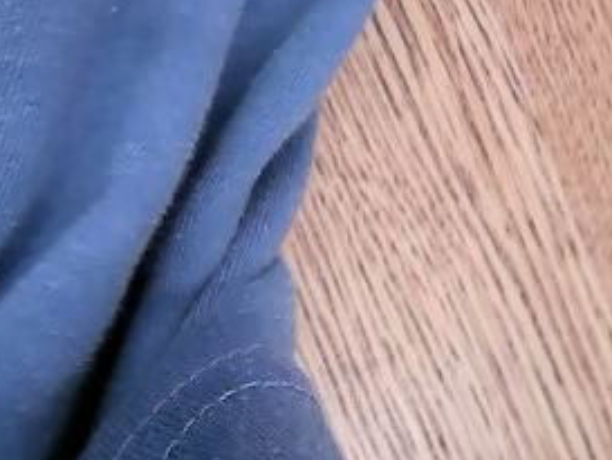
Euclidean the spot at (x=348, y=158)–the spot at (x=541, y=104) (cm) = 4.1
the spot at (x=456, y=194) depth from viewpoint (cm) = 14.9
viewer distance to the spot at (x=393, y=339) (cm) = 14.3
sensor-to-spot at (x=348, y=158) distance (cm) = 14.1
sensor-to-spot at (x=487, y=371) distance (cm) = 15.0
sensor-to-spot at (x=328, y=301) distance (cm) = 13.8
